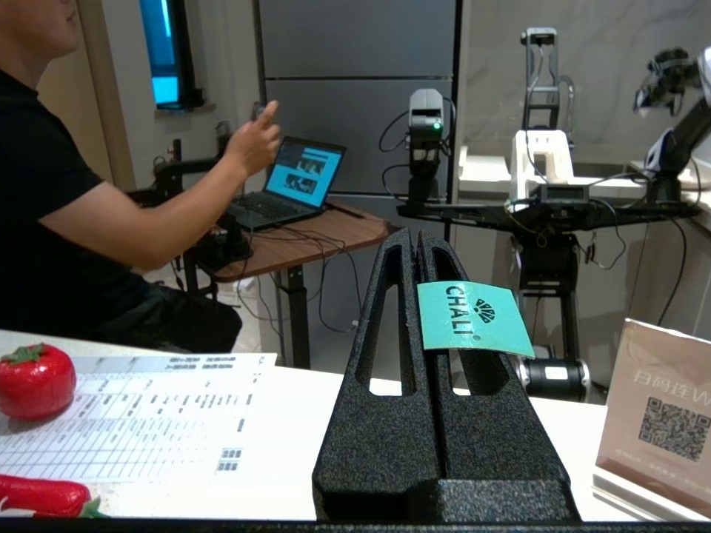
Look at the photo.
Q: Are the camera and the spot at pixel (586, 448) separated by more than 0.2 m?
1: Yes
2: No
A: 1: Yes
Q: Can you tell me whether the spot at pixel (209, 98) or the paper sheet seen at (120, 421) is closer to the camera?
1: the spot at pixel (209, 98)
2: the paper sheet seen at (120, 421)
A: 2: the paper sheet seen at (120, 421)
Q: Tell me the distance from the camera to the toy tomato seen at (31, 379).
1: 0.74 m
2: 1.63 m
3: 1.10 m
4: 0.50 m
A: 4: 0.50 m
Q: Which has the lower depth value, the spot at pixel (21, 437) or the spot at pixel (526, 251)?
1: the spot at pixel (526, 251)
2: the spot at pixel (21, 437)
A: 2: the spot at pixel (21, 437)
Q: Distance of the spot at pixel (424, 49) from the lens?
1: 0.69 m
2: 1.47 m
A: 2: 1.47 m
